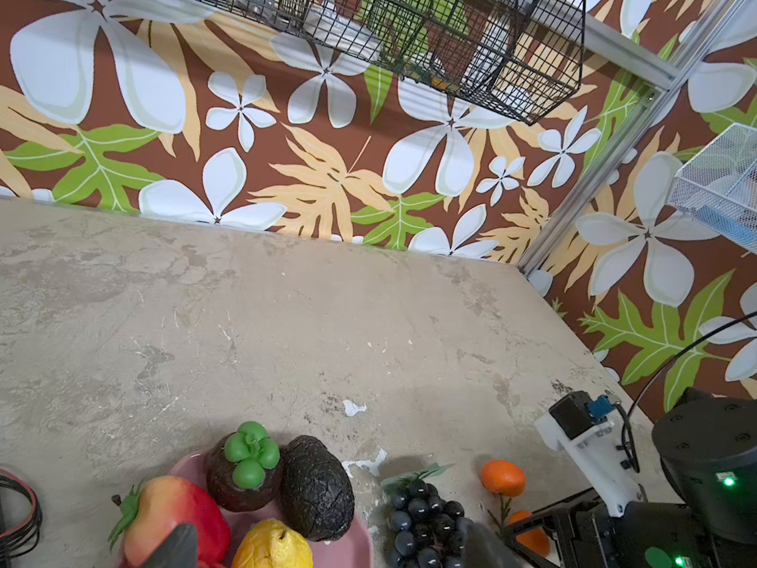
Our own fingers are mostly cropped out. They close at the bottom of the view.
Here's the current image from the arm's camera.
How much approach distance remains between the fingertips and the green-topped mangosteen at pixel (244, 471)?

Along the tool axis, the green-topped mangosteen at pixel (244, 471) sits beyond the tool tip by 145 mm.

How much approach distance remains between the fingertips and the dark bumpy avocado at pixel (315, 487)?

Along the tool axis, the dark bumpy avocado at pixel (315, 487) sits beyond the tool tip by 149 mm.

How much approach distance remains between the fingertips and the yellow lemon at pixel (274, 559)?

Along the tool axis, the yellow lemon at pixel (274, 559) sits beyond the tool tip by 99 mm.

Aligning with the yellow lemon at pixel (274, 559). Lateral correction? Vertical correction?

For a straight-on approach to the yellow lemon at pixel (274, 559), shift the end effector 37 mm left and 152 mm down.

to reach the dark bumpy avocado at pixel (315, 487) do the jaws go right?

nope

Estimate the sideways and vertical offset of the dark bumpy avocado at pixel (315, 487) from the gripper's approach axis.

The in-plane displacement from the gripper axis to the dark bumpy avocado at pixel (315, 487) amounts to 11 mm left and 144 mm down.

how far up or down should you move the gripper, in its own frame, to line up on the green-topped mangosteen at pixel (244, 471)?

The TCP, moving up or down in the gripper frame to center on the green-topped mangosteen at pixel (244, 471), needs to go 124 mm down.

